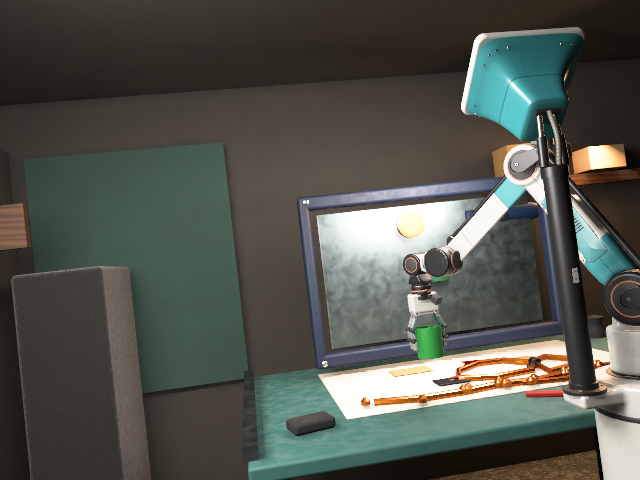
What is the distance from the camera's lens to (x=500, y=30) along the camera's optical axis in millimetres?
2624

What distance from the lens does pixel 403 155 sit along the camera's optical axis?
3.118m

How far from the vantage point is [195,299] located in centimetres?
288.1

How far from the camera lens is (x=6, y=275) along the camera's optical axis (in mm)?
2661

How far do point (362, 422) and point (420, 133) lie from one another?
1.941 meters

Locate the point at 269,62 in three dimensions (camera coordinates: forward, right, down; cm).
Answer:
(268.7, -24.5, -86.2)

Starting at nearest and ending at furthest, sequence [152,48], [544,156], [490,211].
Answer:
1. [544,156]
2. [490,211]
3. [152,48]

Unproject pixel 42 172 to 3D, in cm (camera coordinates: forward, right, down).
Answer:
(281.4, -141.1, -34.3)

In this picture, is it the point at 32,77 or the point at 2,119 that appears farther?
the point at 2,119

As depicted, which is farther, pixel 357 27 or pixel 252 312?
pixel 252 312

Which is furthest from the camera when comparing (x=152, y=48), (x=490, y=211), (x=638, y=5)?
(x=638, y=5)

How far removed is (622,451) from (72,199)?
102.49 inches

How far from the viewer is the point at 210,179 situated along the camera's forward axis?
9.586 feet

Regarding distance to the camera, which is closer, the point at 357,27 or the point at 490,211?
the point at 490,211

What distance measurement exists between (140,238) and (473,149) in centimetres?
190.5

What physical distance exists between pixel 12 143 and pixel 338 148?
1700 mm

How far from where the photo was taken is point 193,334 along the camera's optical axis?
9.418 ft

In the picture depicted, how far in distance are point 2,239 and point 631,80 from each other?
345.1 centimetres

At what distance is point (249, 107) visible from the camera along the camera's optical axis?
3018 millimetres

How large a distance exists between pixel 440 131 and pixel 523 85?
1.961m

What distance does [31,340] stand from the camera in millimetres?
2181

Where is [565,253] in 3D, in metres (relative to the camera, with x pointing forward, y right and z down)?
(1.194, 0.529, 0.029)

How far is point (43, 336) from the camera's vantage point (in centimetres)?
218.8
